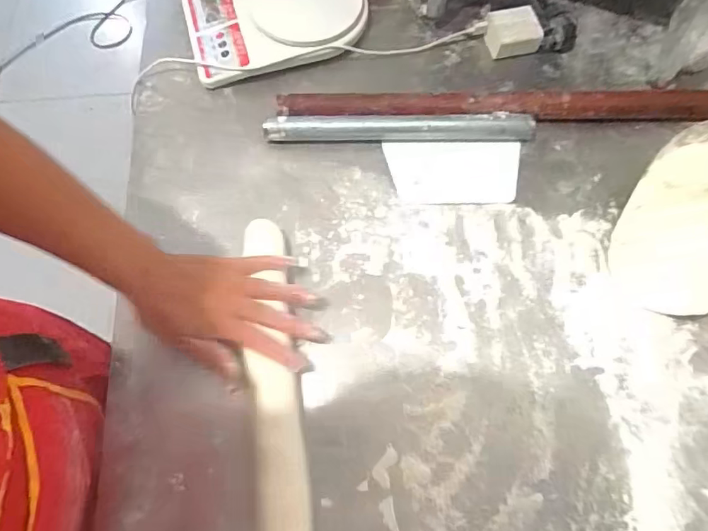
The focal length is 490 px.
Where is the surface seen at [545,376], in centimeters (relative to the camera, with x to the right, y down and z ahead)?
(17.6, 10.2, 46.9)

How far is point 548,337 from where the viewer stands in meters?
0.482

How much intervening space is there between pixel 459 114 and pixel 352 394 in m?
0.323

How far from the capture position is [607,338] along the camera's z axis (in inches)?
19.03

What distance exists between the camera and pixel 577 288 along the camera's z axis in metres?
0.505

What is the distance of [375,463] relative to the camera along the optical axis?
17.30 inches

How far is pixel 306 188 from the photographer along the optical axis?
54.0 centimetres

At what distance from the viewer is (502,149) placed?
556mm

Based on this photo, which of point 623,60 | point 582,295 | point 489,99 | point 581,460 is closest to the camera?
point 581,460

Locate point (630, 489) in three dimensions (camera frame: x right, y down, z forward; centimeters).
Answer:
(23.5, 19.1, 43.7)

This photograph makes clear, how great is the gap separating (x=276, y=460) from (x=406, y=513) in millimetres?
122

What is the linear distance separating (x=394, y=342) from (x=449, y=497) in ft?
0.461

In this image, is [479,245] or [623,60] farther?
[623,60]

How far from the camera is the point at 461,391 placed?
0.459 metres

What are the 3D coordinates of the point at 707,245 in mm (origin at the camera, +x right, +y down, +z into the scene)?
(335, -20, 493)

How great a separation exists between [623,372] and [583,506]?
0.410 feet

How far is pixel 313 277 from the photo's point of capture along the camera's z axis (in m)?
0.500

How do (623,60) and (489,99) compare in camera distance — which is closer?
(489,99)

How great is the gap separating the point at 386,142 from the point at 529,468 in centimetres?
35.5

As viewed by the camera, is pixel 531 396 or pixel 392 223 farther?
pixel 392 223

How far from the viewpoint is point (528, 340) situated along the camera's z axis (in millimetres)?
480

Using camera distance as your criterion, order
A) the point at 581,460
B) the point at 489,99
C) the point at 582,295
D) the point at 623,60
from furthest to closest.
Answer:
the point at 623,60
the point at 489,99
the point at 582,295
the point at 581,460

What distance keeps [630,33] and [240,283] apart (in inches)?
22.18
